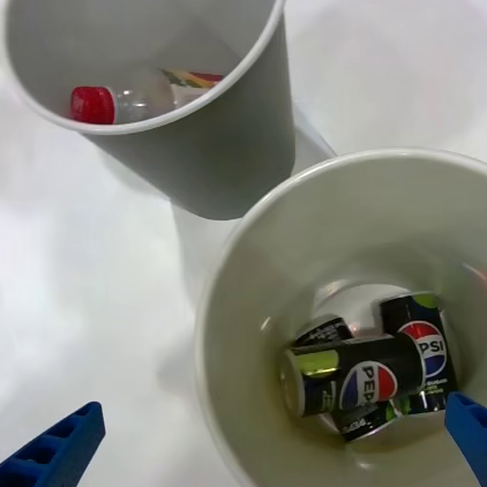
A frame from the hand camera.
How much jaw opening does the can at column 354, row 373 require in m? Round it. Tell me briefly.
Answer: Close to 0.05 m.
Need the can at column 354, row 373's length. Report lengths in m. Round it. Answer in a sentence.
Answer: It's about 0.11 m long.
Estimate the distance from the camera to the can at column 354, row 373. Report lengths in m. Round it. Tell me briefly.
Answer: Roughly 0.34 m from the viewpoint.
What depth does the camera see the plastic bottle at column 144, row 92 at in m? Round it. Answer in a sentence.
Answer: The camera is 0.42 m from the plastic bottle at column 144, row 92.
